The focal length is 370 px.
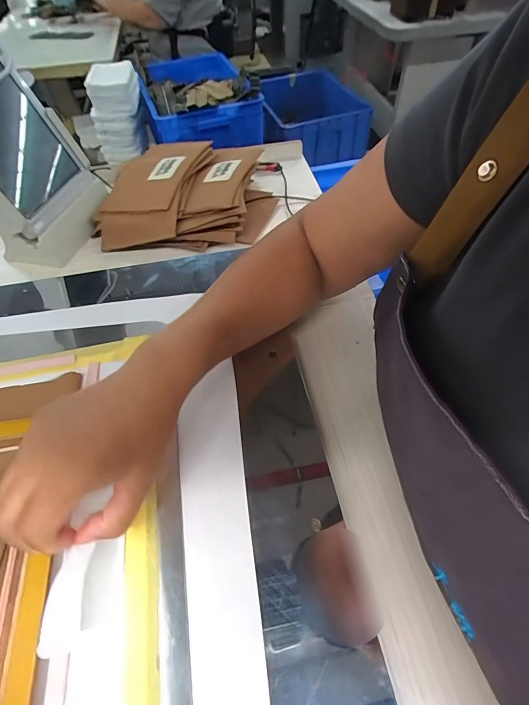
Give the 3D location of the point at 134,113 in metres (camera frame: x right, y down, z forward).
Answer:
(-0.431, -0.792, 1.232)

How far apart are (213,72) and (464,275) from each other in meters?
1.58

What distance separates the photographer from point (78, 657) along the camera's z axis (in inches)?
9.28

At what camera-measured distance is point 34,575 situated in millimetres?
249

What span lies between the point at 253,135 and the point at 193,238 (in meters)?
1.04

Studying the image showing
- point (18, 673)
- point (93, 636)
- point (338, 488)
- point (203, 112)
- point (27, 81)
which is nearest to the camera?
point (18, 673)

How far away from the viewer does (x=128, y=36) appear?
1795mm

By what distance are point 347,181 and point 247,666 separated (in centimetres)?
36.9

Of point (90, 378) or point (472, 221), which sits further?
point (90, 378)

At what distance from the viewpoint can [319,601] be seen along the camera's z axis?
0.50 metres

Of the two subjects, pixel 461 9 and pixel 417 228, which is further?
pixel 461 9

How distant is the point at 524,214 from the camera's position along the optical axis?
0.19m

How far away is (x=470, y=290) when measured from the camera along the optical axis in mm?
211

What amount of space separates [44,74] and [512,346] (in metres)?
1.74

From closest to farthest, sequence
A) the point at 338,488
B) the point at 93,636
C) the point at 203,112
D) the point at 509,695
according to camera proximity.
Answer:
the point at 509,695, the point at 93,636, the point at 338,488, the point at 203,112

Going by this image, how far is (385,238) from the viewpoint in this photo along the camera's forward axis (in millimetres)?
304

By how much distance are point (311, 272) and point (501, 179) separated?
6.99 inches

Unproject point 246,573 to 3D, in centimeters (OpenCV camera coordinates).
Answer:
(-1.3, 15.5, 26.2)

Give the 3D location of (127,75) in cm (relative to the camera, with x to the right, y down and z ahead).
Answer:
(-47.9, -97.0, 130.5)

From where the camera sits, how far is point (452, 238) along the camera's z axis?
228 mm

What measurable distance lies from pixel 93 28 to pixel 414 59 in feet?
4.64

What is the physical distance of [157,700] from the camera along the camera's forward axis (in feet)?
0.74

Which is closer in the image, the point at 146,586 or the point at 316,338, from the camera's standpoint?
the point at 146,586
